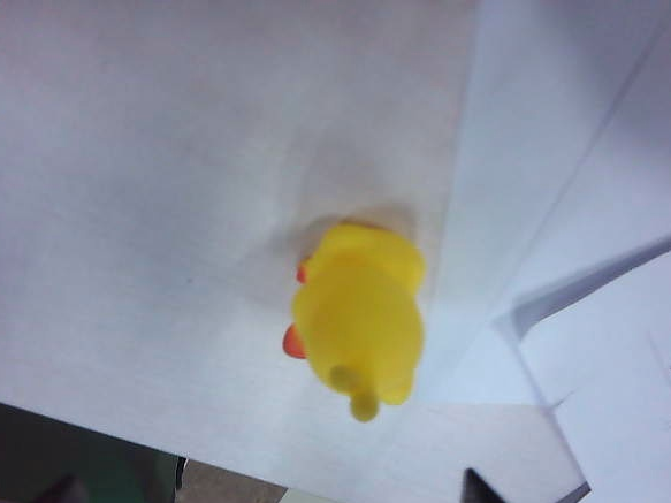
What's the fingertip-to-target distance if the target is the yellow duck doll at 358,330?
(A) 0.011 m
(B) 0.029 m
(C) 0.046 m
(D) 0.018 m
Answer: (C)
